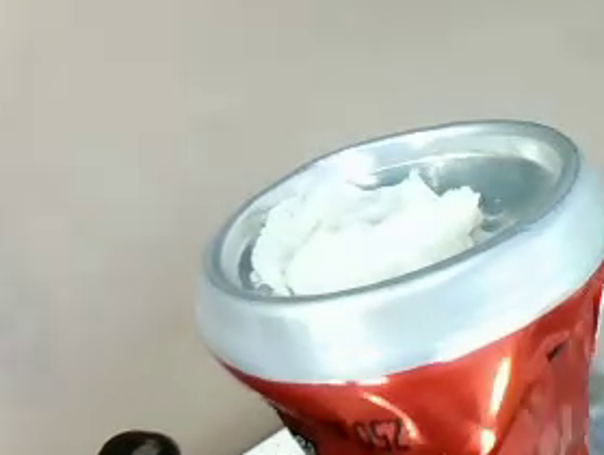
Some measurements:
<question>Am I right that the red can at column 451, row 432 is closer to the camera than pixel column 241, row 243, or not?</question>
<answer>yes</answer>
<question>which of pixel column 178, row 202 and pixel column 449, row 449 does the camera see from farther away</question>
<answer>pixel column 178, row 202</answer>
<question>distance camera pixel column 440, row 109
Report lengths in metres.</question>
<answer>roughly 0.396 m</answer>
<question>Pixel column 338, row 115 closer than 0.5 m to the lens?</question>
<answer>yes</answer>
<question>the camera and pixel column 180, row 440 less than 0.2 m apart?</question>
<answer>no</answer>
